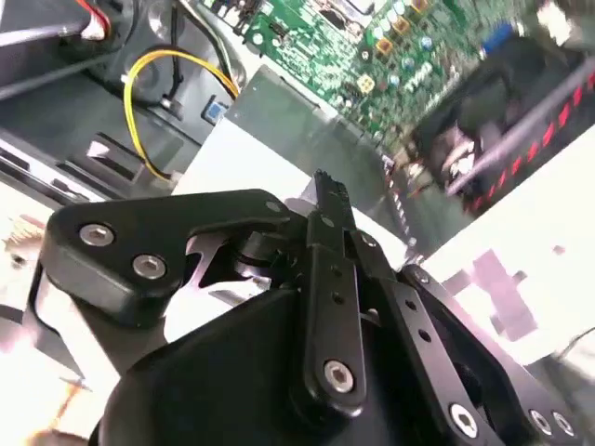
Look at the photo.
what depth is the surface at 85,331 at 2.7 inches.
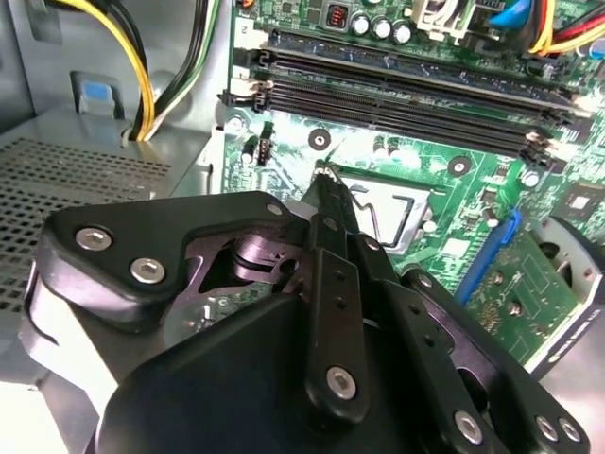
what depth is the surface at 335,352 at 2.7 inches.
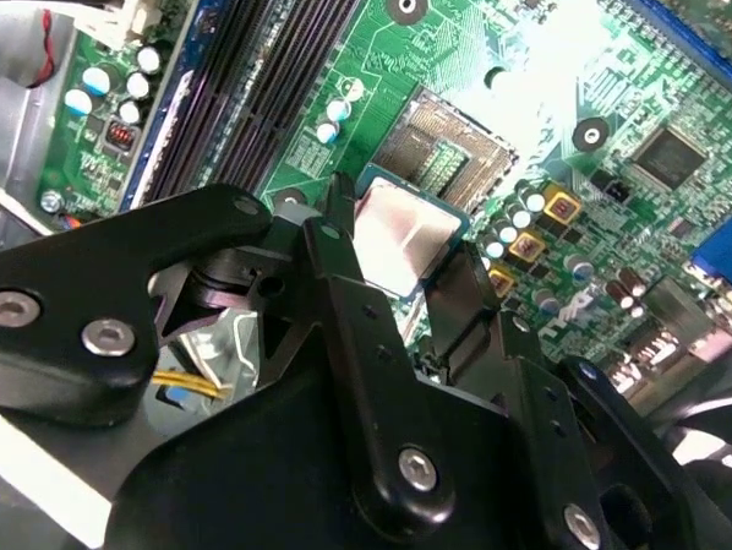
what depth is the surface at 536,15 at 5.6 inches.
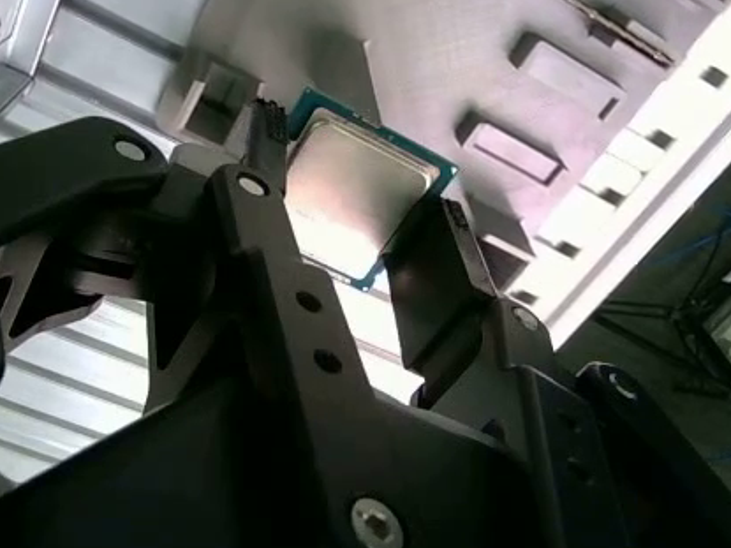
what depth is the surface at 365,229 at 6.2 inches.
